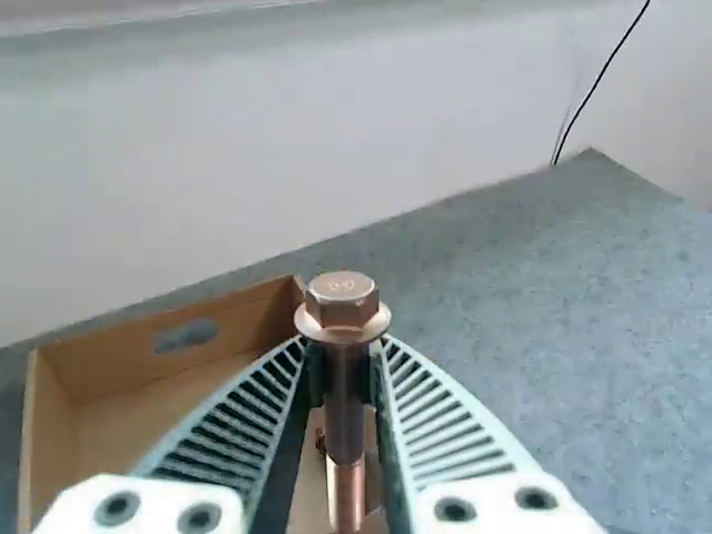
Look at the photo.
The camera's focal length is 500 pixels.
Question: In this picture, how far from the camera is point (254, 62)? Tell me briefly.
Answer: Roughly 15.5 inches.

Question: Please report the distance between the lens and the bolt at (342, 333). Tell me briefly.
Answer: Roughly 4.2 inches from the viewpoint.

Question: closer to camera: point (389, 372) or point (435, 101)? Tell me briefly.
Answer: That's point (389, 372).

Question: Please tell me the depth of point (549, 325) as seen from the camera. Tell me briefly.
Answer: Its depth is about 17.5 inches.

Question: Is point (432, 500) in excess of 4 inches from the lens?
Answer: No

